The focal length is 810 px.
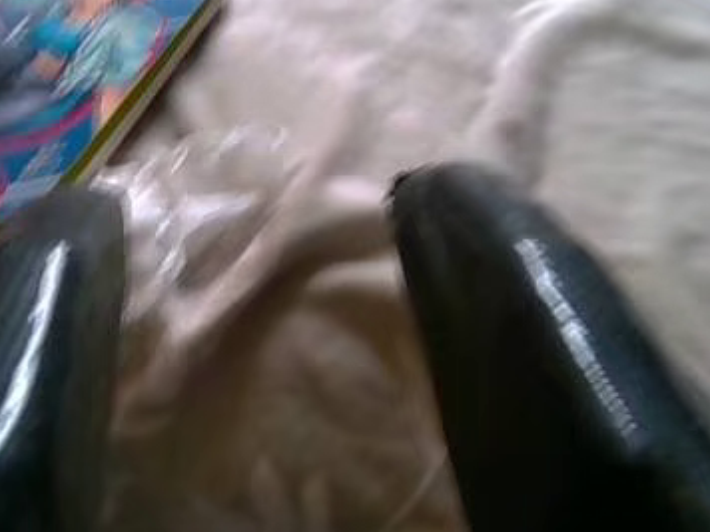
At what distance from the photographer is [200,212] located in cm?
26.7

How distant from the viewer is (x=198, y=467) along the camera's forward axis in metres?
0.252

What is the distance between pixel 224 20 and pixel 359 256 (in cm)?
15.1

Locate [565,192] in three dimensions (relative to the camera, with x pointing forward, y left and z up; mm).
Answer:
(314, -79, 29)

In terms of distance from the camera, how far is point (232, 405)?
0.251 m

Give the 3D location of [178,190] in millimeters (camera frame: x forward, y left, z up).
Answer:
(271, 62, 26)

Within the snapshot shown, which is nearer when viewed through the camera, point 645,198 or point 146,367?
point 146,367

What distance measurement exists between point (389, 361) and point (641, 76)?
197 mm

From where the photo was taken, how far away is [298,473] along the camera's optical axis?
0.835ft

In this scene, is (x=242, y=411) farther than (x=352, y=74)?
No

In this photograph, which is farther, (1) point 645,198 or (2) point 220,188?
(1) point 645,198

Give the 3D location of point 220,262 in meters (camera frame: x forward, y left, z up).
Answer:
(0.259, 0.045, 0.001)

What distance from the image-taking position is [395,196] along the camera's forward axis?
107 mm

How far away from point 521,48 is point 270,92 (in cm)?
12.2

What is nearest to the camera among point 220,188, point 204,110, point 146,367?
point 146,367

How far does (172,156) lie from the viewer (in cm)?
28.2

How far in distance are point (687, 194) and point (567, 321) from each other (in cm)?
28.0

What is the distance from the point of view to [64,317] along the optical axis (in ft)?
0.212

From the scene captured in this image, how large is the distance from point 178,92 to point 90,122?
51 mm

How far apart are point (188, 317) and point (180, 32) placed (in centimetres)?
13.7

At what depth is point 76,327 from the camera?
6.6cm

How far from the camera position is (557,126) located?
339mm

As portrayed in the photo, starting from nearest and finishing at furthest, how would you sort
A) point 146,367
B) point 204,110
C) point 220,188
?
point 146,367
point 220,188
point 204,110
